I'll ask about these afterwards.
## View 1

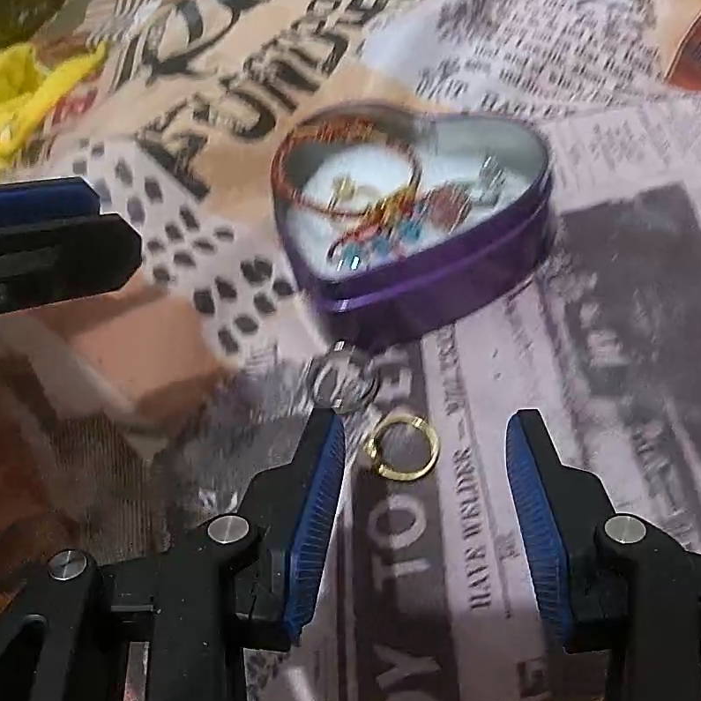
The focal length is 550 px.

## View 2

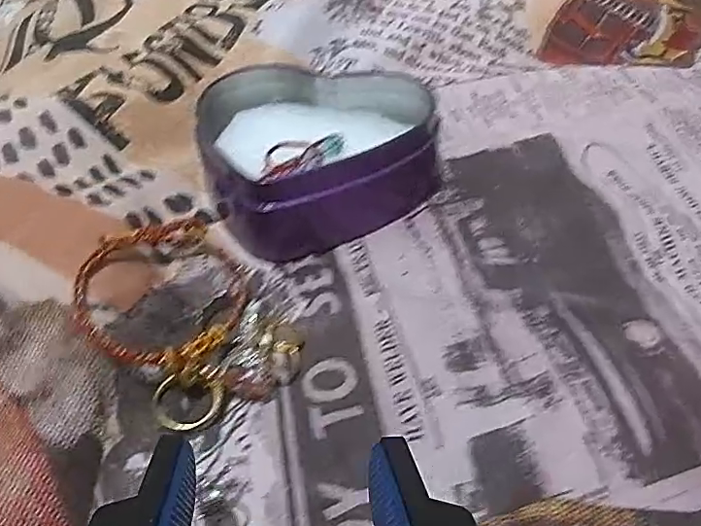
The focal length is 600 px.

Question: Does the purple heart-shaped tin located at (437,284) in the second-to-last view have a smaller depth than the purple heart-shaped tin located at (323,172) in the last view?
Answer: yes

